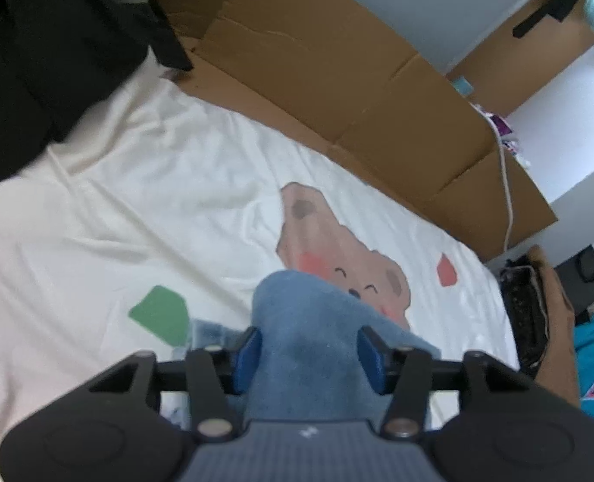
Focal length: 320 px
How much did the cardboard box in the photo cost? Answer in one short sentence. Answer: The photo doesn't show what the cardboard box cost, so I can't tell.
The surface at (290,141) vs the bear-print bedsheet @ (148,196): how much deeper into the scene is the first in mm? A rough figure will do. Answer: Around 165 mm.
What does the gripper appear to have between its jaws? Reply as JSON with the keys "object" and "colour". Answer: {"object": "fabric", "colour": "blue"}
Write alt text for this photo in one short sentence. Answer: A black gripper with blue pads reaches toward blue fabric on a white sheet with a cartoon bear, beside a cardboard box.
